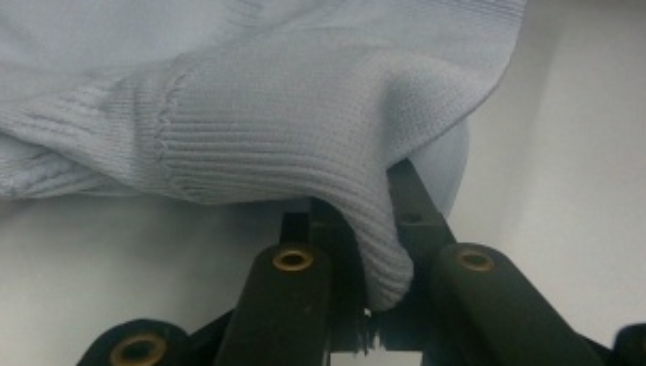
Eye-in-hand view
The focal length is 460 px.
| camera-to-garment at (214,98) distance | 9.4 centimeters |
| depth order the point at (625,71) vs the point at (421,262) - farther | the point at (625,71) |
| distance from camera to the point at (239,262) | 15.5 centimeters |
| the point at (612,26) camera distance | 19.9 centimeters |
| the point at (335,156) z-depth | 8.5 centimeters |
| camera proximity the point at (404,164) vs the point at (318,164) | the point at (318,164) |
